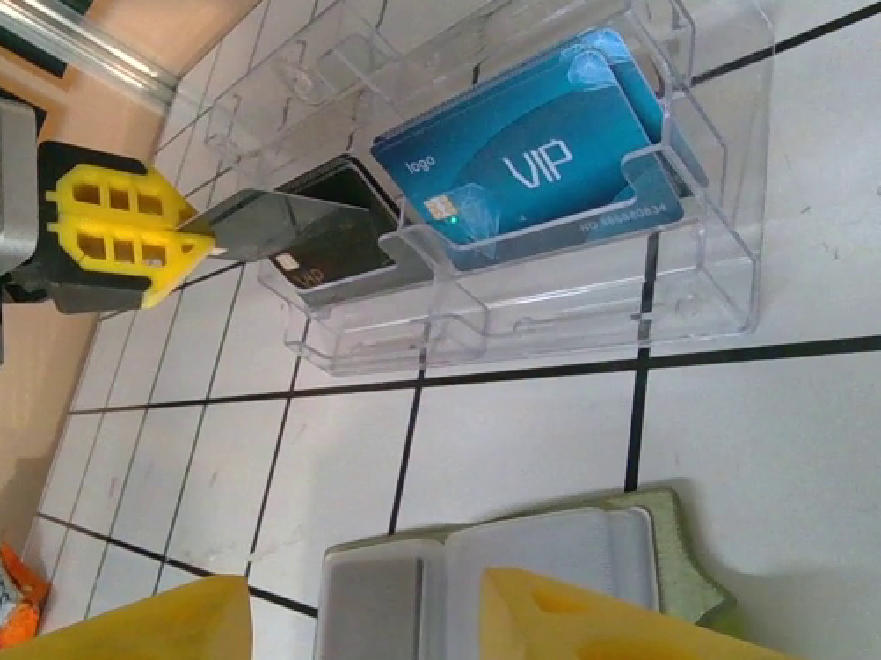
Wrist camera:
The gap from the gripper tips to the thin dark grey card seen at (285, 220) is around 20.3 centimetres.
